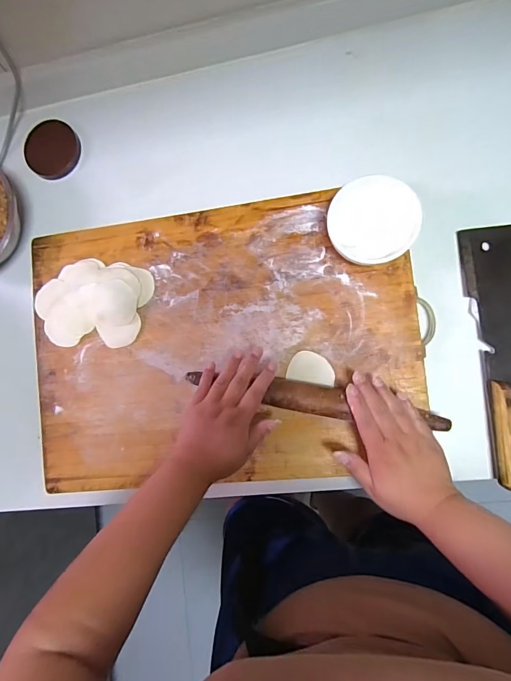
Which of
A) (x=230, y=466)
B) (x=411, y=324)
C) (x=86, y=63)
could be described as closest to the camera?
(x=230, y=466)

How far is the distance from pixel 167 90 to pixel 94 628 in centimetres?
66.5

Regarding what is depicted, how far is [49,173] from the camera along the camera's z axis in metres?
0.57

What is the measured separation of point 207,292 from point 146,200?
22.6cm

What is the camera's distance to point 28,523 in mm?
843

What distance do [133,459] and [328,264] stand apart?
0.35m

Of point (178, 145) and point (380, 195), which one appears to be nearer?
point (380, 195)

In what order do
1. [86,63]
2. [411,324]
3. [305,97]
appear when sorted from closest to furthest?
[411,324]
[86,63]
[305,97]

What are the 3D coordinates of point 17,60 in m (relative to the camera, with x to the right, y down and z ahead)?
(-0.307, -0.360, 0.511)

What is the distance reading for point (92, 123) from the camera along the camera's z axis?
57.5cm

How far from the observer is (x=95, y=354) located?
517 mm

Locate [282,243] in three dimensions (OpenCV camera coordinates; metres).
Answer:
(0.033, -0.122, 0.514)

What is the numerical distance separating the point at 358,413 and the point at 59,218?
50.2 cm

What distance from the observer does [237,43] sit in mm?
595

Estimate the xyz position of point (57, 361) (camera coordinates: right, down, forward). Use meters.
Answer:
(-0.270, 0.029, 0.526)

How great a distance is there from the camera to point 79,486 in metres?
0.51

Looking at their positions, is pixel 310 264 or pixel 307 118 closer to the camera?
pixel 310 264

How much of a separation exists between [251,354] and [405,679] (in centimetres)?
31.3

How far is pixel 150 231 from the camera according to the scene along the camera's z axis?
533mm

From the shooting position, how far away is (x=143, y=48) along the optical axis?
0.57m

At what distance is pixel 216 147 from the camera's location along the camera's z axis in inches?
25.29

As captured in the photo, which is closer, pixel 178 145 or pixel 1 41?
pixel 1 41

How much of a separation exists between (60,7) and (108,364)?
0.46 m
